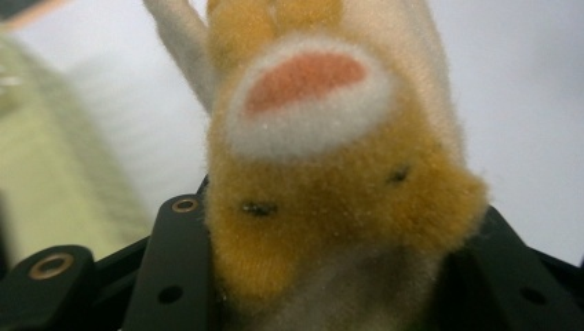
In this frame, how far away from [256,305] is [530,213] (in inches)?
9.56

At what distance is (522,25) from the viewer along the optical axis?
0.872 ft

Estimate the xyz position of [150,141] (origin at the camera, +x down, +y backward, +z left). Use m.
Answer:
(-0.020, -0.239, 0.113)

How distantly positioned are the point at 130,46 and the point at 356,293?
286mm

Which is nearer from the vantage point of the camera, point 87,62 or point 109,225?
point 109,225

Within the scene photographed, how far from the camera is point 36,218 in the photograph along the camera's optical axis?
0.22 m

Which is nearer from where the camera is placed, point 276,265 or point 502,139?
point 276,265

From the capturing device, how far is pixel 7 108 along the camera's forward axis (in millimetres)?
240

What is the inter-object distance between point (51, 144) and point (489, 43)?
376 millimetres

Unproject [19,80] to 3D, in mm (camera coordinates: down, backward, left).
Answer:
(-66, -232, 213)

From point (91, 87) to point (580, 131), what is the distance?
405 millimetres

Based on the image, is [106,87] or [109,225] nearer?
[109,225]

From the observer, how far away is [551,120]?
0.24m

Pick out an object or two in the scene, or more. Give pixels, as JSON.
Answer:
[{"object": "plush toy", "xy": [331, 171]}]

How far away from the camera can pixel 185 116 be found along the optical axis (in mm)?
245

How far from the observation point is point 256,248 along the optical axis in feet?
0.20

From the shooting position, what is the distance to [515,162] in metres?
0.23

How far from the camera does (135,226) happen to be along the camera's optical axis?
0.677ft
